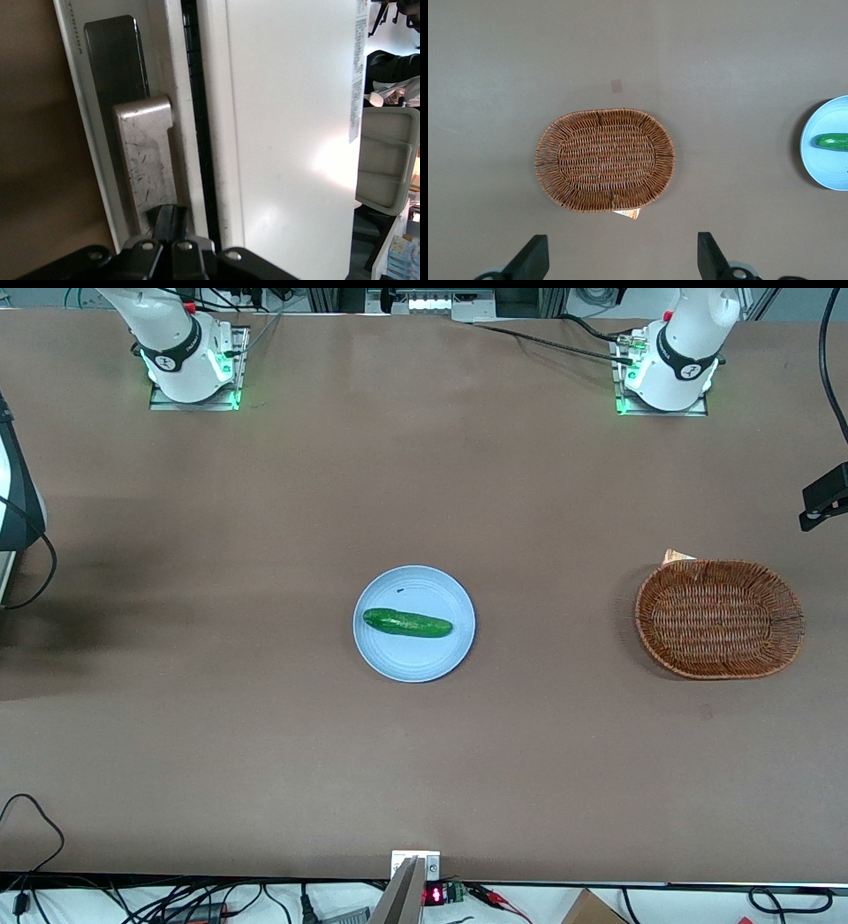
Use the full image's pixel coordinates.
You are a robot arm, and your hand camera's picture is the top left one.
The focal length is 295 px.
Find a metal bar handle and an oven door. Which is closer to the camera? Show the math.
Metal bar handle: pixel (146, 155), depth ≈ 13.7 cm
Oven door: pixel (101, 86), depth ≈ 21.3 cm
Depths: 13.7 < 21.3
Closer to the camera: metal bar handle
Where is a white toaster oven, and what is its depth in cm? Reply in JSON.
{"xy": [285, 86], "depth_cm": 17.6}
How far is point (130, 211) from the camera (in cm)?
15.4
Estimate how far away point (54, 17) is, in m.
0.27
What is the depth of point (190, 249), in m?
0.10
